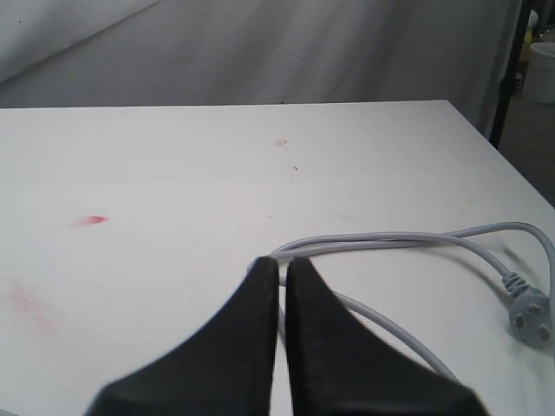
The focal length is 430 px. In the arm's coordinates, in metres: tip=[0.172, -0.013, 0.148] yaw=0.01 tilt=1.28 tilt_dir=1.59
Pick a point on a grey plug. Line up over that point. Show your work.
Grey plug: at (531, 316)
Where the gripper would land: below the picture
Offset right in the picture ≈ 0.181 m
Offset up in the picture ≈ 0.116 m
Picture right, in the arm's axes = (cos(yaw), sin(yaw)) = (cos(0.01), sin(0.01)) = (1.000, 0.010)
Picture up, in the arm's axes = (-sin(yaw), cos(yaw)) = (-0.010, 1.000)
Move = offset right * picture right + offset up * picture up = 0.181 * (1.000, 0.010) + 0.116 * (-0.010, 1.000) = (0.180, 0.118) m
Target = tip + move = (0.172, -0.013) + (0.180, 0.118) = (0.352, 0.105) m
Length of the move = sqrt(0.180^2 + 0.118^2) = 0.215 m
Already lined up (within 0.02 m)? 0.215 >= 0.02, so no
